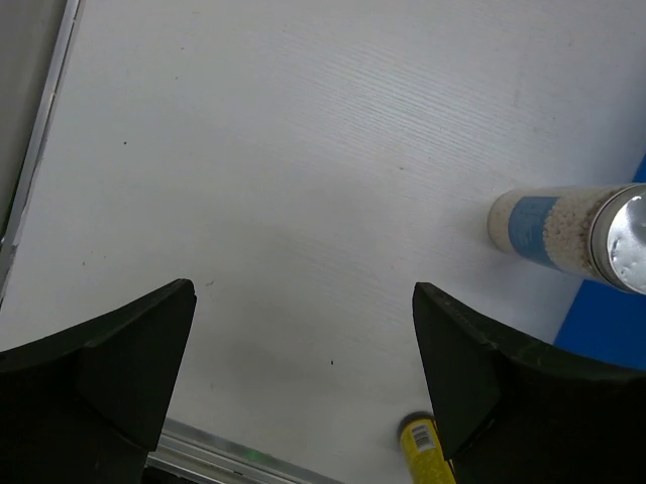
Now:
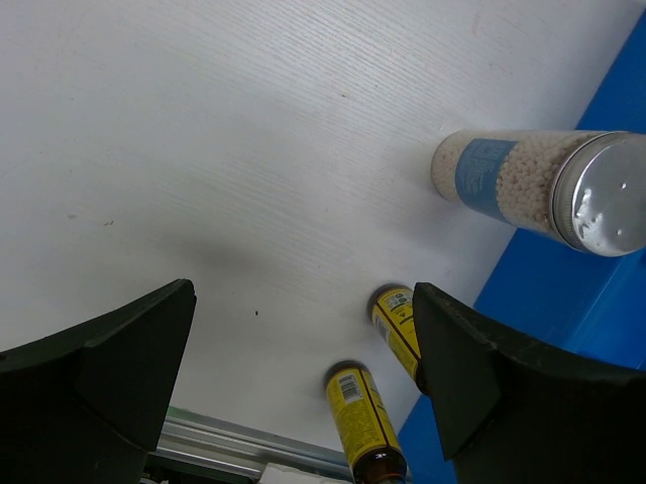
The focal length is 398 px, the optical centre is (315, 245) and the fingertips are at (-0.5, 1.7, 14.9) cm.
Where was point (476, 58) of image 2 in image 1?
[521, 126]
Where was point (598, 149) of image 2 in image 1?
[625, 200]
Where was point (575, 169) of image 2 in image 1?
[606, 218]
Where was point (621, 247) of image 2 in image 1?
out of view
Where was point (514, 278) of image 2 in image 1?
[584, 327]
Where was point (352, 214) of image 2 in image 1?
[416, 270]
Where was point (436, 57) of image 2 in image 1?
[483, 129]
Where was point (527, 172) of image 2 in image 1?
[567, 224]
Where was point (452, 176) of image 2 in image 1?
[506, 231]
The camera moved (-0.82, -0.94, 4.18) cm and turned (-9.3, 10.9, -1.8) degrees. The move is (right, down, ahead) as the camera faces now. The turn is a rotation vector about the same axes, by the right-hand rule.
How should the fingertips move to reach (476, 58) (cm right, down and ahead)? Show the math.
Same point in image 1: (521, 126)
Lens distortion: small
Without the rotation = (521, 126) rotated by (9.3, -10.9, 1.8) degrees = (446, 69)
Shift in x = 446 − 476 = -30 px
Pixels from centre = 446 − 315 = 131 px
Depth = (focal length × move right − pixels from centre × move ahead) ÷ shift = (398 × (-0.82) − 131 × 4.18) ÷ (-30) = (-326.36 − 547.58) ÷ (-30) = -873.94 ÷ (-30) = 29.1 cm
Right of the camera ≈ 12.0 cm
Down from the camera ≈ -13.9 cm
Offset = (right, down, depth) − fingertips = (12.0, -13.9, 29.1) − (-0.5, 1.7, 14.9) = (12.5, -15.6, 14.2) cm
If I closed now, would that point be between the fingertips? no
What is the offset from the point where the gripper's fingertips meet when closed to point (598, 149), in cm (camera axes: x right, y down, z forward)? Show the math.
Same point in image 1: (625, 200)
Lens distortion: small
Without the rotation = (625, 200) rotated by (9.3, -10.9, 1.8) degrees = (526, 150)
Shift in x = 526 − 598 = -72 px
Pixels from centre = 526 − 315 = 211 px
Depth = (focal length × move right − pixels from centre × move ahead) ÷ shift = (398 × (-0.82) − 211 × 4.18) ÷ (-72) = (-326.36 − 881.98) ÷ (-72) = -1208.34 ÷ (-72) = 16.8 cm
Right of the camera ≈ 12.1 cm
Down from the camera ≈ -4.1 cm
Offset = (right, down, depth) − fingertips = (12.1, -4.1, 16.8) − (-0.5, 1.7, 14.9) = (12.6, -5.8, 1.9) cm
If I closed now, would that point be between the fingertips? no
